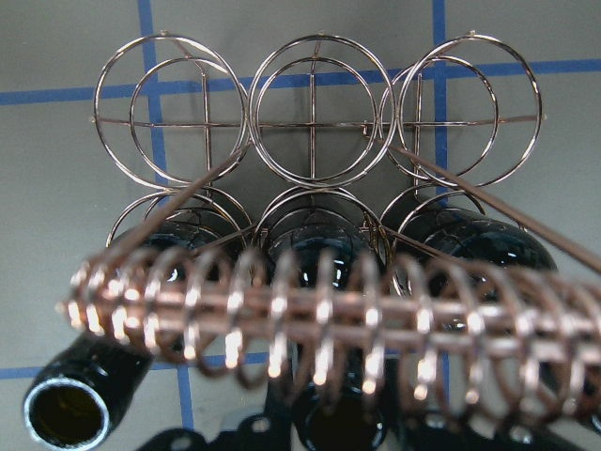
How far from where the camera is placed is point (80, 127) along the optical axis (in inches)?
13.97

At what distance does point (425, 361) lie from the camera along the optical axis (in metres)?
0.12

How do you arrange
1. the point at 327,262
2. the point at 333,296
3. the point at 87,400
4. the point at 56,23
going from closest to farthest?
1. the point at 333,296
2. the point at 87,400
3. the point at 327,262
4. the point at 56,23

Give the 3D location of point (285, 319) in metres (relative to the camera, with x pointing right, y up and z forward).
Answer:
(-0.005, -0.022, 0.098)

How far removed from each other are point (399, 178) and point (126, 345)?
274mm

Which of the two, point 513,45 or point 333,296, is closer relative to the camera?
point 333,296

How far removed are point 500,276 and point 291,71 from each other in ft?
0.79

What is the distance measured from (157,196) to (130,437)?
0.740ft

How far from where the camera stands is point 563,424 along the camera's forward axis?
407 mm

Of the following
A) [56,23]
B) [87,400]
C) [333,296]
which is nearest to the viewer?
[333,296]

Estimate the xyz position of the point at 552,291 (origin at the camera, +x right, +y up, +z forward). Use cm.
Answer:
(7.2, -2.0, 12.6)

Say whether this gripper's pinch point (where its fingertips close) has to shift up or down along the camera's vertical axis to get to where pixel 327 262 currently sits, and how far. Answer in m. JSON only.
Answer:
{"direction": "up", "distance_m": 0.043}

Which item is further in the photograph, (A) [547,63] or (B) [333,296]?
(A) [547,63]

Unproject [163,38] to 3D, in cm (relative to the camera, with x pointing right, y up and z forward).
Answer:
(-10.4, 13.4, 31.7)

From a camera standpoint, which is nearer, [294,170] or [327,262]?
[327,262]

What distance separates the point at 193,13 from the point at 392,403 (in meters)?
0.33

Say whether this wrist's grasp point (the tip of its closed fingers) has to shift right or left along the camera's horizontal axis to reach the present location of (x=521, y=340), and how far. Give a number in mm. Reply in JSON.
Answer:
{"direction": "right", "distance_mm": 48}

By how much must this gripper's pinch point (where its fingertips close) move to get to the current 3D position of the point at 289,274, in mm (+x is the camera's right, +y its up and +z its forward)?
(-17, 39, 14)

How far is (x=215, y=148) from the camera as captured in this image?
0.36 metres

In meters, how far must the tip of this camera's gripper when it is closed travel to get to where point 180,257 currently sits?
0.08

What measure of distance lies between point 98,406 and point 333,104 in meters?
0.29

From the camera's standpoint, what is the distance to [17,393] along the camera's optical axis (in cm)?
39.0

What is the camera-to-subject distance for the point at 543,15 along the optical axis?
34.9cm

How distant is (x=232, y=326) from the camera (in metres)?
0.13

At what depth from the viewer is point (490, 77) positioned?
1.166 ft

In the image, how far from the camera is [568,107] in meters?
0.36

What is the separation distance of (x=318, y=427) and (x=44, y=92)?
1.161 feet
